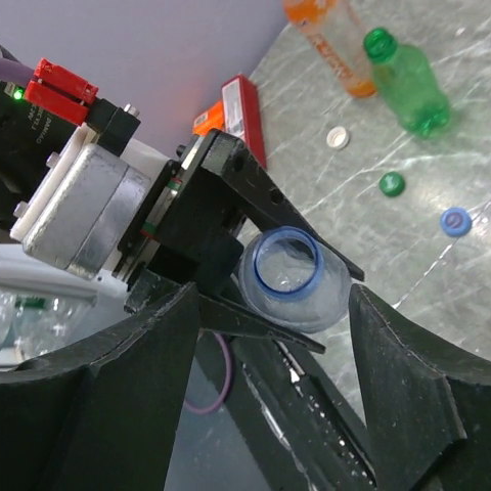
- As a shutter curtain closes across the frame starting from the left, which is hidden last, the blue cap located at (455,219) or the green cap located at (380,45)?
- the blue cap
- Would a gripper moving from the blue cap located at (455,219) to the green cap located at (380,45) need to go rightward in the frame?
- no
